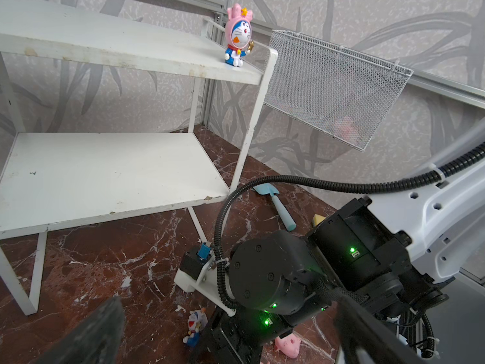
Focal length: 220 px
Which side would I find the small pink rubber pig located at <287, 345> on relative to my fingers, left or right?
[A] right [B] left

A

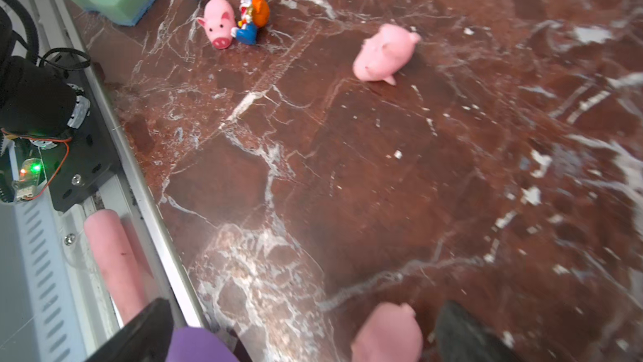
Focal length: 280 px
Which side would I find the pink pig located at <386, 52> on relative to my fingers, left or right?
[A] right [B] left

A

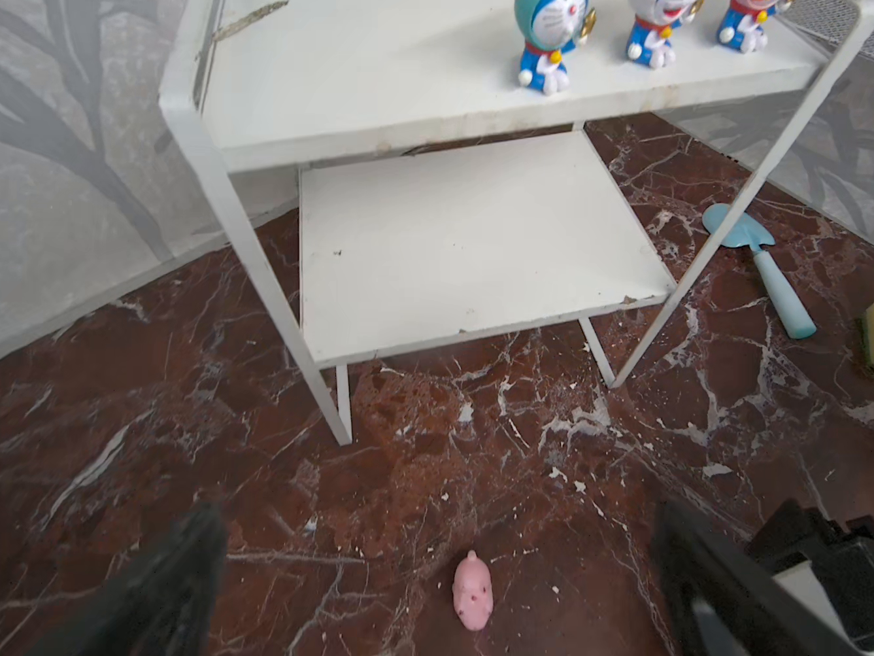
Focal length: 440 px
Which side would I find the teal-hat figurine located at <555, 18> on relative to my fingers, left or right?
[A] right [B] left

A

